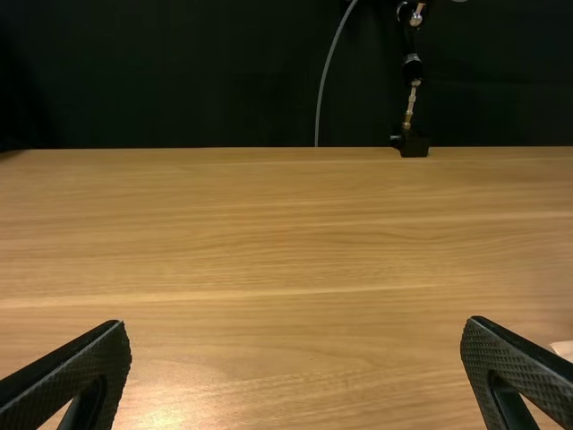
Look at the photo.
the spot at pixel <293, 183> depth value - 49.3cm
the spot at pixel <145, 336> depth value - 26.7cm
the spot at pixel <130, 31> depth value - 58.0cm
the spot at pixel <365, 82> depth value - 66.4cm
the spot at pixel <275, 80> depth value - 64.6cm
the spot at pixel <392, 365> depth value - 25.2cm
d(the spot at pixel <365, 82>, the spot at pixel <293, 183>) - 30.2cm
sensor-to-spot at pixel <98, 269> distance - 33.0cm
